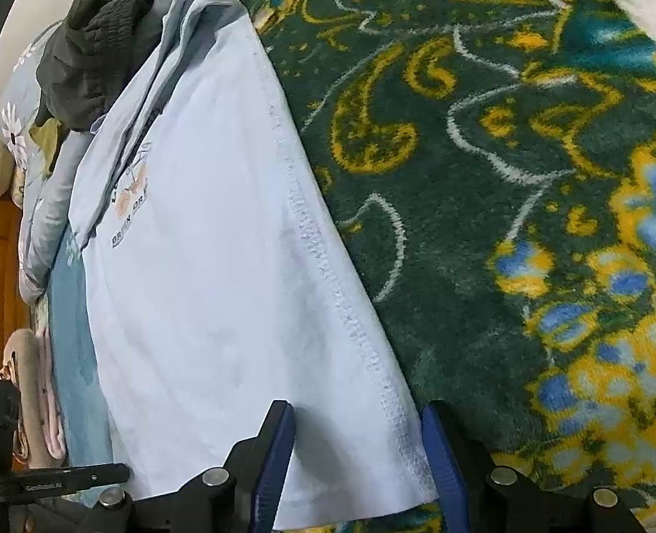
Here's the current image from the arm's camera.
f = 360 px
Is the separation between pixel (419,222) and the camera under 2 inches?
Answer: Nope.
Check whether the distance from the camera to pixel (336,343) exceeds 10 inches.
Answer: Nope.
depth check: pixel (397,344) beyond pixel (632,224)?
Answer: Yep.
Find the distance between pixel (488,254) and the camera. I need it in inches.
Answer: 4.1 inches.
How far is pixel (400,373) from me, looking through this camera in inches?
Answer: 4.6 inches.
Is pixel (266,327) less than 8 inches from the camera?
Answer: Yep.
